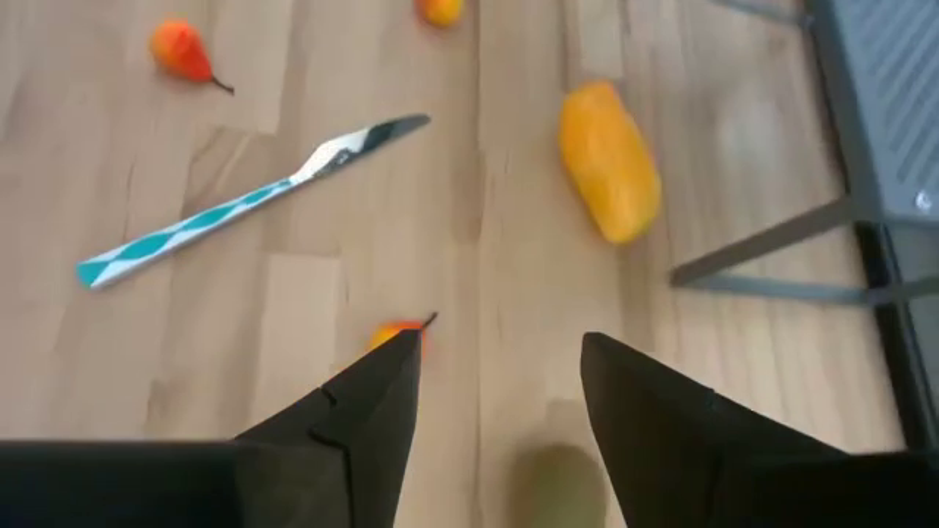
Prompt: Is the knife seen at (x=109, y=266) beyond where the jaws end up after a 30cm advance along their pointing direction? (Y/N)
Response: N

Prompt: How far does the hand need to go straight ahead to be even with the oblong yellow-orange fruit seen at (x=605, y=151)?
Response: about 24cm

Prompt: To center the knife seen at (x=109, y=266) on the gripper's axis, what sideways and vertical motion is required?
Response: left by 20cm, then down by 3cm

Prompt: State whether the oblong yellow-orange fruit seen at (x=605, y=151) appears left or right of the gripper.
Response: right

